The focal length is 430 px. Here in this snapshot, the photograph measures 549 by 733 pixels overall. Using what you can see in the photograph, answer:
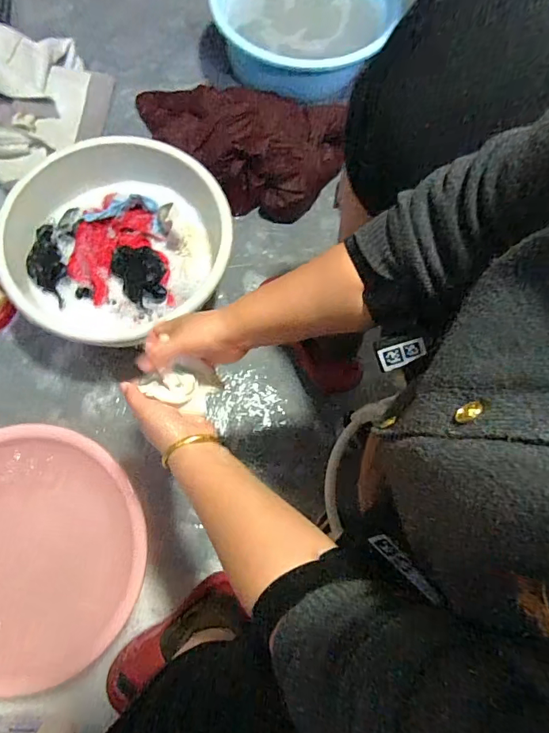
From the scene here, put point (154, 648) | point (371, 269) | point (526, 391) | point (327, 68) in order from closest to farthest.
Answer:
point (526, 391) → point (371, 269) → point (154, 648) → point (327, 68)

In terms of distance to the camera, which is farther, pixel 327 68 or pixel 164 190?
pixel 327 68

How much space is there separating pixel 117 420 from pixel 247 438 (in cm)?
23.2

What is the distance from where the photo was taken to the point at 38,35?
100.0 centimetres

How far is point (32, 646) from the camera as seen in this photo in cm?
49.5

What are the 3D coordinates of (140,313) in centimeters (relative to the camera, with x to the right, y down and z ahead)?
(-24.7, -9.0, 75.2)

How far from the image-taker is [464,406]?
0.260 m

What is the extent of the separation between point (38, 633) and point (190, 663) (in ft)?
0.906

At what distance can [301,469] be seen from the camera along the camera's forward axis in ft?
2.450

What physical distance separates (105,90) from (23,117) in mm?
197

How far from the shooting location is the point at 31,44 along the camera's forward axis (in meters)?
0.901

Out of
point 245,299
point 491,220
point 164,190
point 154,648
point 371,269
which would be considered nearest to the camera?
point 491,220

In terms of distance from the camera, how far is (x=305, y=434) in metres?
0.775

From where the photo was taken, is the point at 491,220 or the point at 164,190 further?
the point at 164,190

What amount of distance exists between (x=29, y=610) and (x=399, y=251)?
62.6 centimetres

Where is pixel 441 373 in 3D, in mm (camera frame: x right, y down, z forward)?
(94, 7, 283)

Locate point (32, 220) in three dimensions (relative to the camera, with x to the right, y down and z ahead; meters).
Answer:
(-0.478, -0.281, 0.789)

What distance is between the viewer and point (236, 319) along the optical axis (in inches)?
17.04

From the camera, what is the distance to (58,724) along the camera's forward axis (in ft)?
1.784

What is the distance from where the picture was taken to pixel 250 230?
897 millimetres

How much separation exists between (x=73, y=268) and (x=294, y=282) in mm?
507

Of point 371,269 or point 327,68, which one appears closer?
point 371,269

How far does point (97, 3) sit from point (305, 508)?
4.197 ft
